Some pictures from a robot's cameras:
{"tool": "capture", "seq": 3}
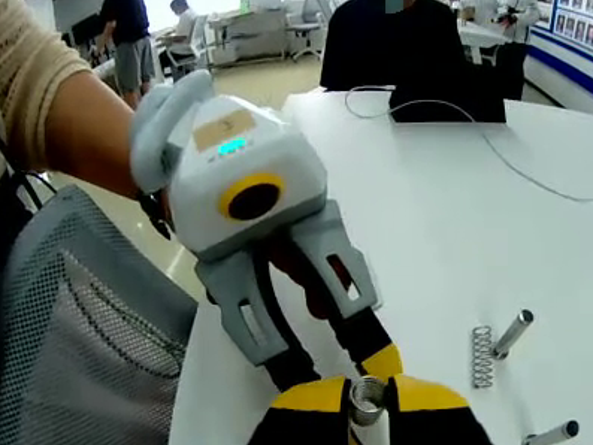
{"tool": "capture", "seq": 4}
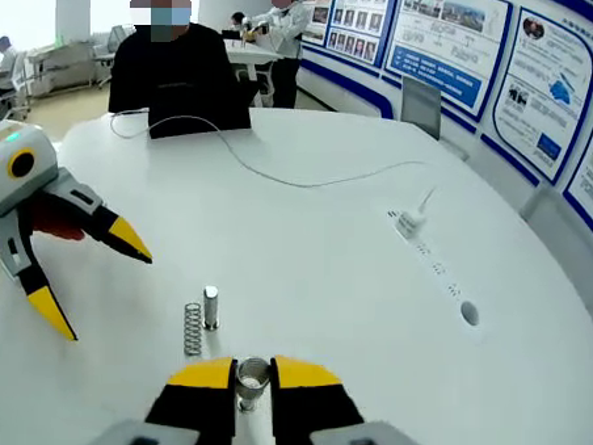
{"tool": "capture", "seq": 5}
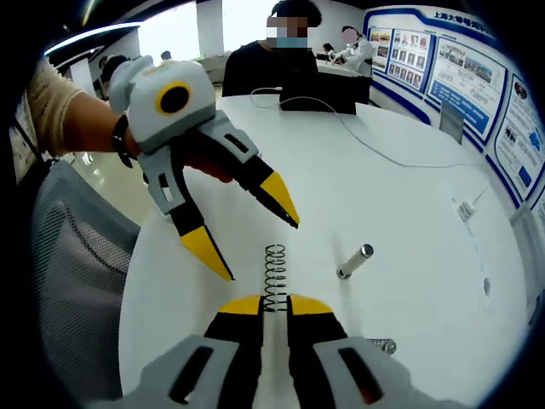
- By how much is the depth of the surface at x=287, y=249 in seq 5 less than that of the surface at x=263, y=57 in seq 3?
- 405cm
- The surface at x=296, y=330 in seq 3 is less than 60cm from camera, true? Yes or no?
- Yes
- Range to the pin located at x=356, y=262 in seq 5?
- 14cm
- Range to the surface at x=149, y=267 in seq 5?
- 17cm
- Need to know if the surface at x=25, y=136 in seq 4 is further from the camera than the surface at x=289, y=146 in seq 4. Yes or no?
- No
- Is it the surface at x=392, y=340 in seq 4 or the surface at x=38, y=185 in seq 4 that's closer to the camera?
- The surface at x=38, y=185 in seq 4
